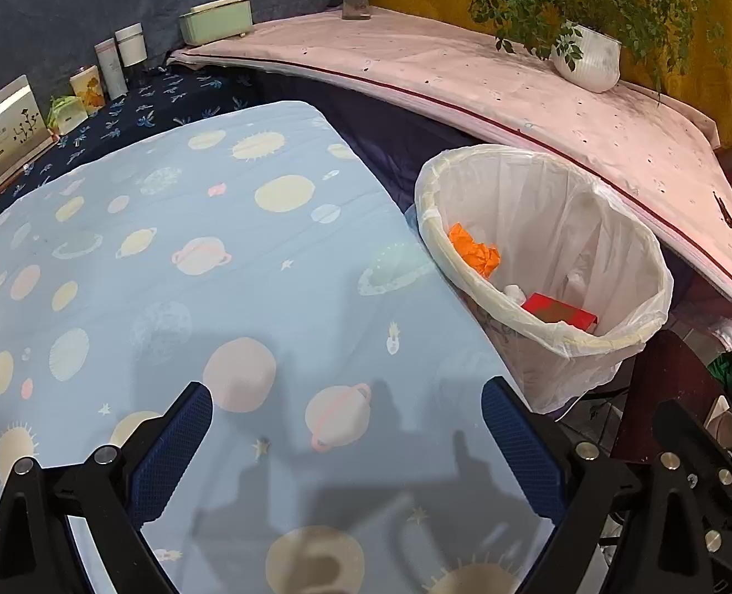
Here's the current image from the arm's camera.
- Check whether the distance from the camera to the surface at x=291, y=536 is below 19 cm. Yes or no?
- Yes
- Check whether the distance from the camera to the surface at x=102, y=434 is below 6 cm. Yes or no?
- No
- Check whether the distance from the camera to the surface at x=603, y=176 is below 10 cm. Yes or no?
- No
- Check whether the distance from the camera to the surface at x=128, y=73 is below 140 cm. Yes or no?
- Yes
- Check whether the distance from the camera to the surface at x=593, y=349 is below 10 cm. Yes or no?
- No
